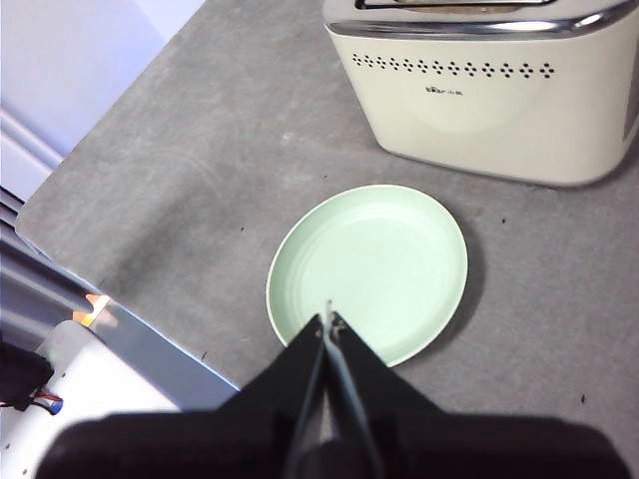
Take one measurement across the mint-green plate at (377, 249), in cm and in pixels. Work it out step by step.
Actual size ~ 19.3 cm
Edges: (276, 252), (463, 289)
Size in the image = sqrt((463 - 276)**2 + (289 - 252)**2) = 191 px
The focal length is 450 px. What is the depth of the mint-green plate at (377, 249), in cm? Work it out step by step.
Depth = focal length * actual size / size in the image = 450 * 19.3 / 191 = 45.5 cm
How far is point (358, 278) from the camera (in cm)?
44.4
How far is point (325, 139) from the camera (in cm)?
58.2
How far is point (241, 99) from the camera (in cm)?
71.1
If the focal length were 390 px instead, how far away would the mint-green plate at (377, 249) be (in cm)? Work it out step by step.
Depth = focal length * actual size / size in the image = 390 * 19.3 / 191 = 39.4 cm
